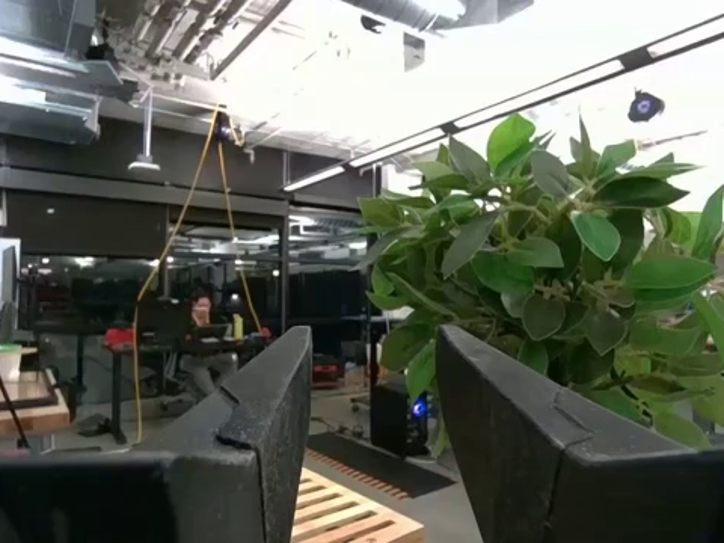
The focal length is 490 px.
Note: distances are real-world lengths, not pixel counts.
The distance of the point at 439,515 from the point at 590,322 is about 2606 millimeters.
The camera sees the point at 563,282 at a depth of 236 millimeters.
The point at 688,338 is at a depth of 256 millimeters.
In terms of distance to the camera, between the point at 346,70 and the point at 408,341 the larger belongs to the point at 346,70.
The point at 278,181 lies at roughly 5074 millimeters from the camera.
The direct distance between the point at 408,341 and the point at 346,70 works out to 3791 millimeters.
